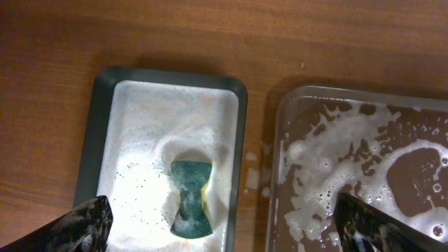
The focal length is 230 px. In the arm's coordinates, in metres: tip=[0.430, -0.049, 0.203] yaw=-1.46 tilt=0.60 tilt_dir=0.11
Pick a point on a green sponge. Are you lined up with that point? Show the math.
Green sponge: pixel (190, 227)
Where the gripper would land if lowered straight down: (223, 174)
Error right in the image ≈ -0.037 m
Error up in the image ≈ -0.059 m
Image right, in the arm's axes = (cos(yaw), sin(yaw)) = (cos(-1.46), sin(-1.46)) = (0.111, -0.994)
Image up, in the arm's axes = (-sin(yaw), cos(yaw)) = (0.994, 0.111)
Move = error right × image right + error up × image up = -0.037 × (0.111, -0.994) + (-0.059) × (0.994, 0.111) = (-0.063, 0.030) m
Target = tip + move = (0.430, -0.049) + (-0.063, 0.030) = (0.367, -0.019) m
Distance to move = √((-0.063)² + 0.030²) = 0.070 m
Lined up (within 0.02 m)? 0.070 ≥ 0.02, so no
